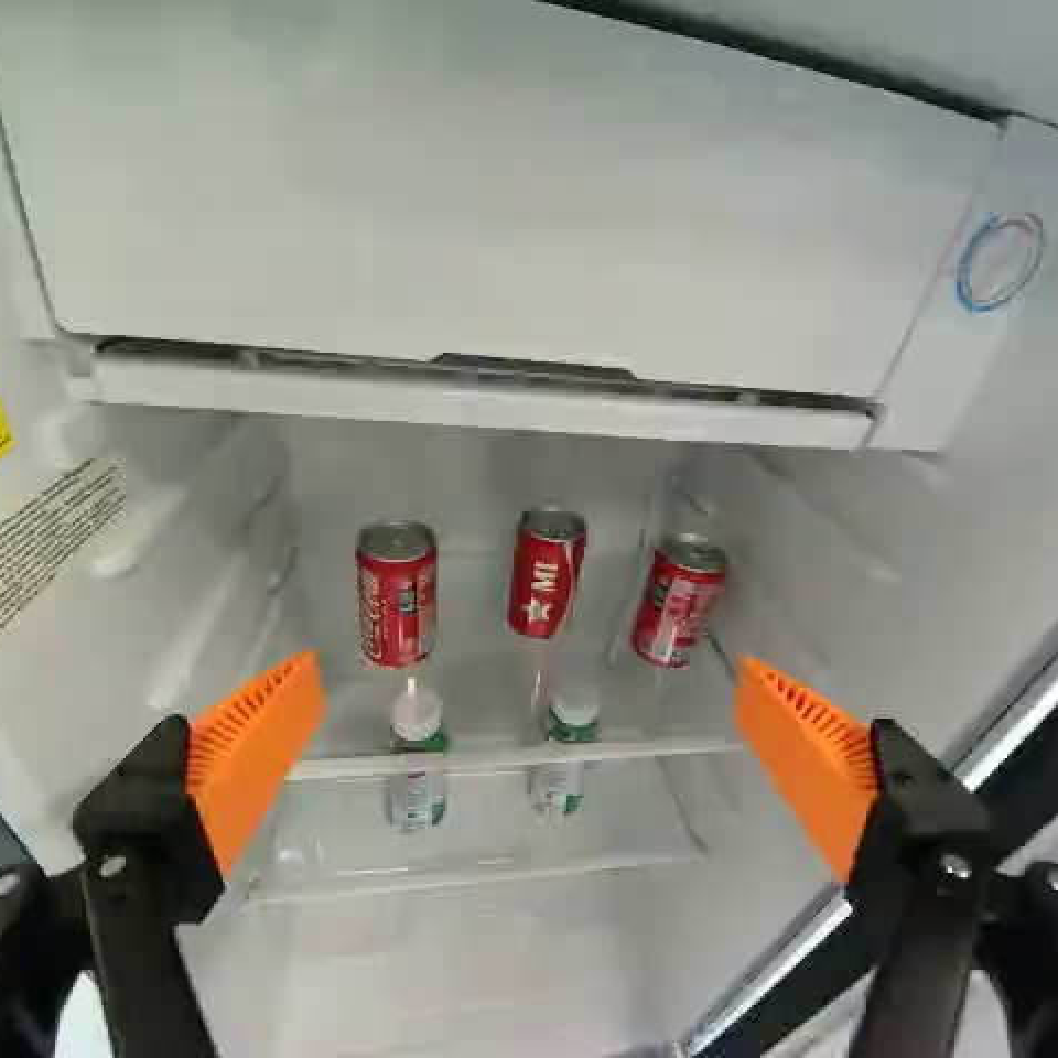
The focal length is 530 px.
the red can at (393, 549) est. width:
0.05 metres
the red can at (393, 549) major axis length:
0.11 metres
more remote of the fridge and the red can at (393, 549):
the red can
